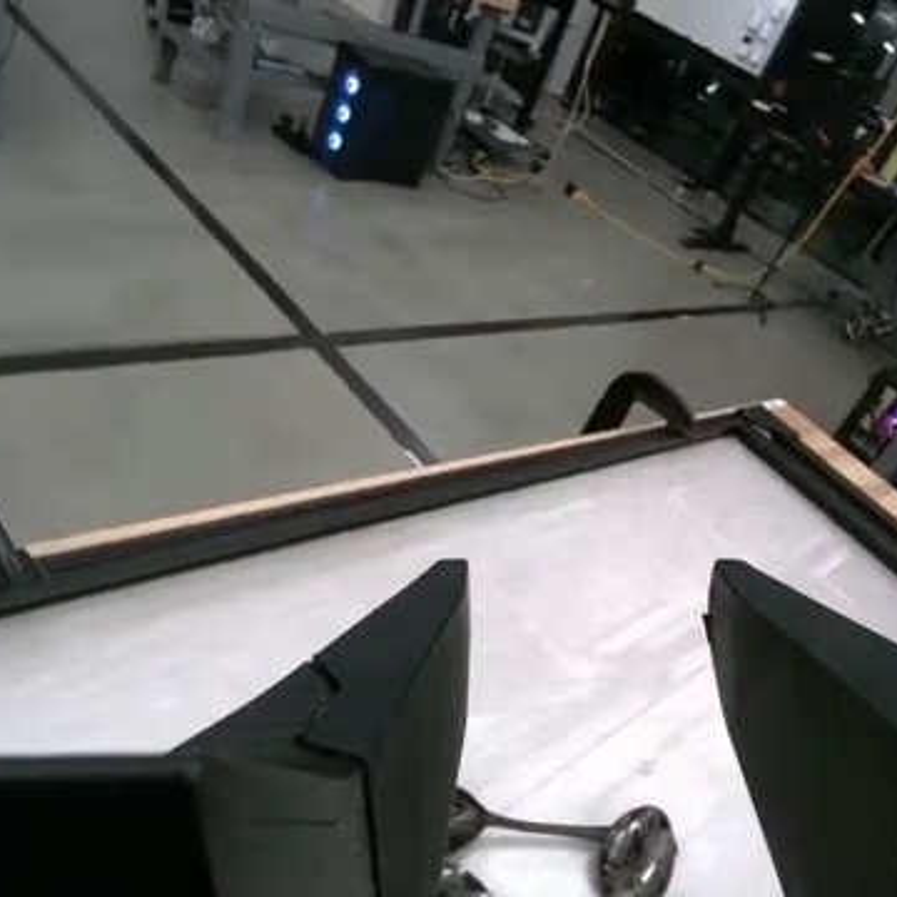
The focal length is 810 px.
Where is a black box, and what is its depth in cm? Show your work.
Position in the image: (389, 95)
Endpoints: (366, 177), (400, 55)
Apparent span = √((400 - 366)² + (177 - 55)²) = 127 px
Physical span ≈ 51.5 cm
Distance = focal length · physical span / apparent span = 810 · 51.5 / 127 = 328.5 cm
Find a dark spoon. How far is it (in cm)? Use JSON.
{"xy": [639, 843], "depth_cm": 40.4}
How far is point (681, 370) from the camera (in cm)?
325.5
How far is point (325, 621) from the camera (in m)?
0.459
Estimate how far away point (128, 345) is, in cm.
199.6
